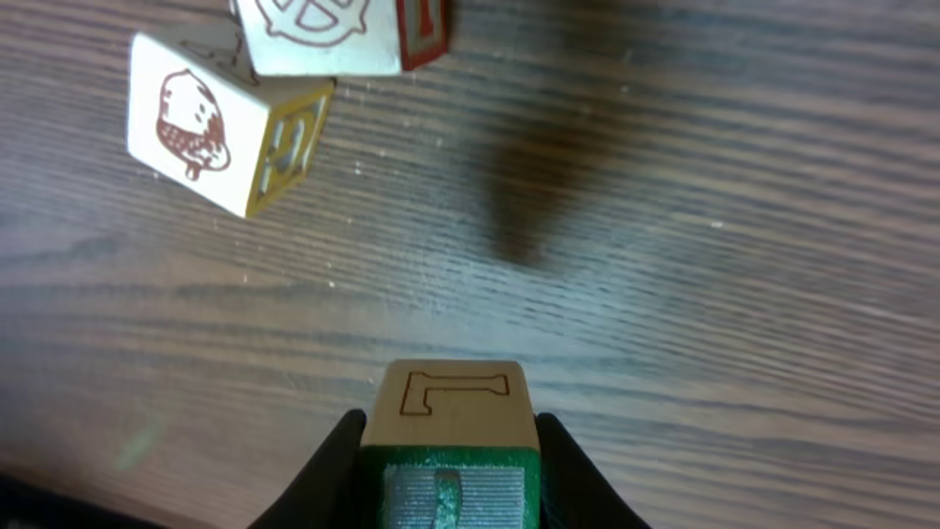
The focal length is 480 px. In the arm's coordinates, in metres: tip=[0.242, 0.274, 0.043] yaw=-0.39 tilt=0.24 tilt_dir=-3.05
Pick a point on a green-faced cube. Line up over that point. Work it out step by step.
Green-faced cube: pixel (448, 398)
Where the gripper would land: (503, 293)
Offset right in the image ≈ -0.003 m
Offset up in the image ≈ 0.011 m (as if seen from straight overhead; perspective puts the point's pixel below the landing spot)
Image right, in the arm's axes = (cos(yaw), sin(yaw)) = (cos(-0.39), sin(-0.39)) = (0.925, -0.380)
Image up, in the arm's axes = (-sin(yaw), cos(yaw)) = (0.380, 0.925)
Move = offset right × image right + offset up × image up = -0.003 × (0.925, -0.380) + 0.011 × (0.380, 0.925) = (0.001, 0.011) m
Goal = tip + move = (0.242, 0.274) + (0.001, 0.011) = (0.243, 0.285) m
Distance to move = √(0.001² + 0.011²) = 0.011 m
Lined up before moving (within 0.02 m)? 0.011 < 0.02, so yes
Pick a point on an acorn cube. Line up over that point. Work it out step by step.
Acorn cube: pixel (206, 125)
Where the gripper would land: (503, 293)
Offset right in the image ≈ -0.061 m
Offset up in the image ≈ 0.053 m
Image right, in the arm's axes = (cos(yaw), sin(yaw)) = (cos(-0.39), sin(-0.39)) = (0.925, -0.380)
Image up, in the arm's axes = (-sin(yaw), cos(yaw)) = (0.380, 0.925)
Move = offset right × image right + offset up × image up = -0.061 × (0.925, -0.380) + 0.053 × (0.380, 0.925) = (-0.036, 0.072) m
Goal = tip + move = (0.242, 0.274) + (-0.036, 0.072) = (0.206, 0.346) m
Distance to move = √((-0.036)² + 0.072²) = 0.080 m
Lined up before moving (within 0.02 m)? 0.080 ≥ 0.02, so no
